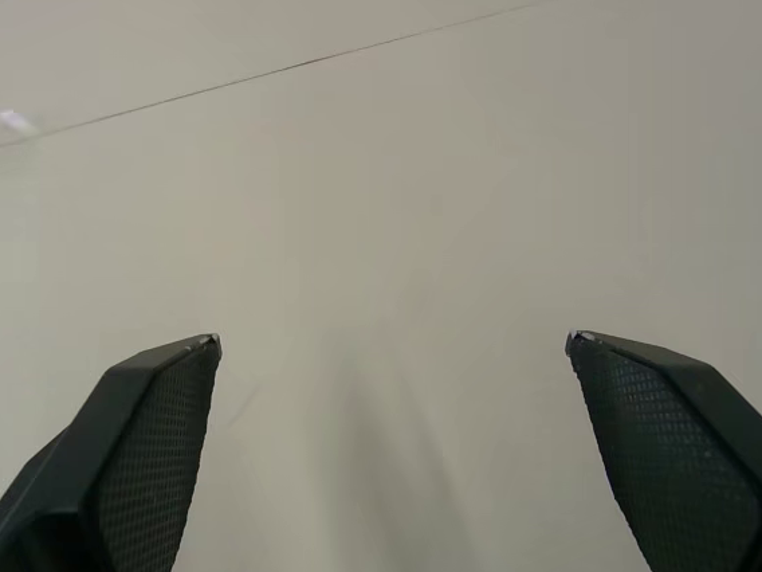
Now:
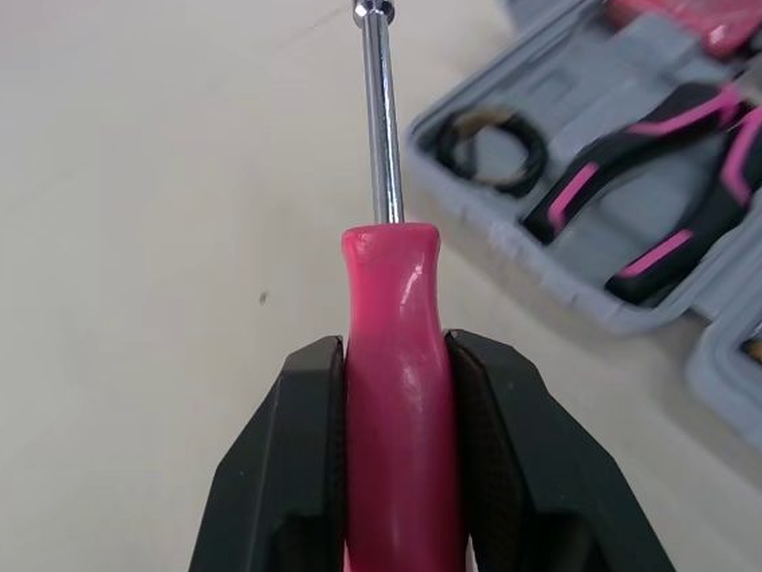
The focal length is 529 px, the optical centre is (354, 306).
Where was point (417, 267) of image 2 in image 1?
moved
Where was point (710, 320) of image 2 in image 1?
out of view
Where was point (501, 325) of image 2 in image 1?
out of view
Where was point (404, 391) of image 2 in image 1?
moved
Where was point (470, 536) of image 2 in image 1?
on the gripper
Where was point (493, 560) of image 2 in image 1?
on the gripper
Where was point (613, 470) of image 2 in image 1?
on the gripper
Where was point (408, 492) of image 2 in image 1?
moved
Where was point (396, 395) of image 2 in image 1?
moved
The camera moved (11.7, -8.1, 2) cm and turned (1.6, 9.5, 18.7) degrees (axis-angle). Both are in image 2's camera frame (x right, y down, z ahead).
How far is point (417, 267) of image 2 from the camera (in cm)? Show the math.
Same point in image 1: it moved, so can't triangulate
Depth: about 9.3 cm
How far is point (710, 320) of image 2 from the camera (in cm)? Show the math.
Same point in image 1: out of view, so can't triangulate
Depth: about 16.3 cm
